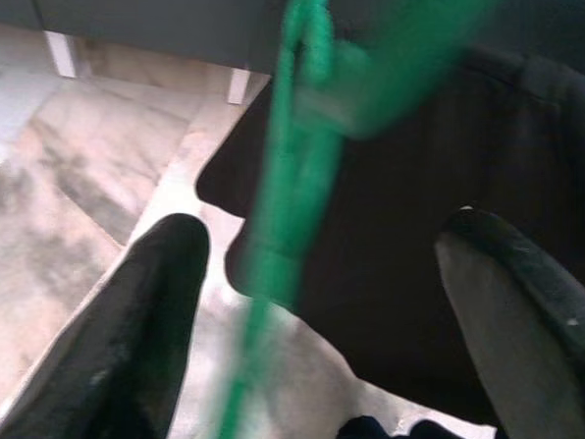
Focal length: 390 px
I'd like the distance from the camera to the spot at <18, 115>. 822 millimeters
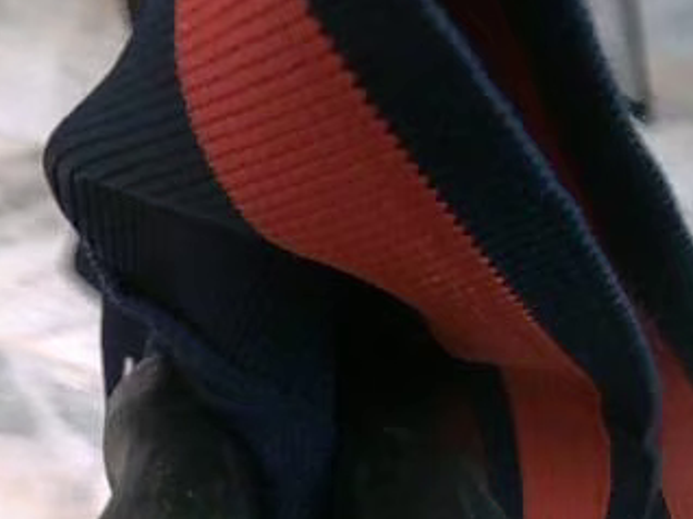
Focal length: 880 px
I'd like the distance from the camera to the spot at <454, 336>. 73 millimeters
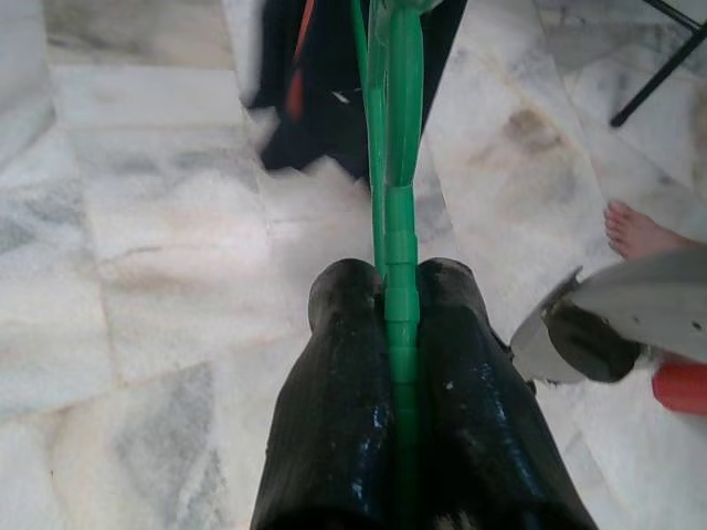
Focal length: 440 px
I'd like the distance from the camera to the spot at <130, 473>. 636 millimeters
